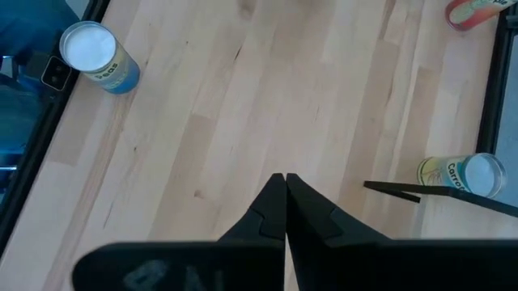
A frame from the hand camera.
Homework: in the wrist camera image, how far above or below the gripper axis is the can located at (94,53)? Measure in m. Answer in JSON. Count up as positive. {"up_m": 0.05}
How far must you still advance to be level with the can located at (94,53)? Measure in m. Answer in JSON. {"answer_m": 0.27}
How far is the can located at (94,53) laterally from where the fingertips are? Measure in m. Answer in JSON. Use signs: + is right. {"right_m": -0.23}
